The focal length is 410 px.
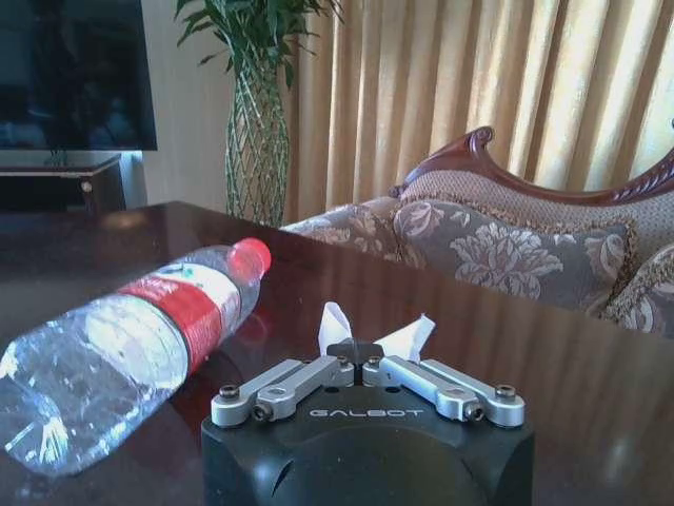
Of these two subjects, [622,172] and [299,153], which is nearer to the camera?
[622,172]

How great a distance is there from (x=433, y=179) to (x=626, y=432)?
1397 millimetres

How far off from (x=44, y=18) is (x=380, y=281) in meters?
2.189

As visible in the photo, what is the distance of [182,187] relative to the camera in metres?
2.611

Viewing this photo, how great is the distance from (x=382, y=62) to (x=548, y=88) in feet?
2.742

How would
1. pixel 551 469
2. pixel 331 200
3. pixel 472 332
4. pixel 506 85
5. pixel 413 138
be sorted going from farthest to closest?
pixel 331 200
pixel 413 138
pixel 506 85
pixel 472 332
pixel 551 469

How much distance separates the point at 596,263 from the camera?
43.95 inches

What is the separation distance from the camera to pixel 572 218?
125.1 cm

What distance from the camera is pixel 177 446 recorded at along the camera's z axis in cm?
19.9

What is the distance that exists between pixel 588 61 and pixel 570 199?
0.713m

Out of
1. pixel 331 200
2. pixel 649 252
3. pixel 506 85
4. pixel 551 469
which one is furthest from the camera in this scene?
pixel 331 200

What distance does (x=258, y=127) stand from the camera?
1.866 meters

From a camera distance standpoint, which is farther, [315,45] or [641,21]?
[315,45]

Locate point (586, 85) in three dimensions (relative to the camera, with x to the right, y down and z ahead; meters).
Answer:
(1.032, -0.690, 1.658)

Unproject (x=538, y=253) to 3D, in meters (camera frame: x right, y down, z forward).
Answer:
(0.597, -0.006, 1.185)

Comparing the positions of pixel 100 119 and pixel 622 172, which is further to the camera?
pixel 100 119

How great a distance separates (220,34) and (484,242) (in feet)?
4.933

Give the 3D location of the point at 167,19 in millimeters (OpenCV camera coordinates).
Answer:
(-914, -1315, 2273)

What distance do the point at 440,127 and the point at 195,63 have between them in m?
1.497

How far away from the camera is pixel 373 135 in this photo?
2.332 metres

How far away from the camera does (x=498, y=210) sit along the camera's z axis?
1.317 meters

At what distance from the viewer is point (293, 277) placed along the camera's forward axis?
38.7cm

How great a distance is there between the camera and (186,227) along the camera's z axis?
528mm
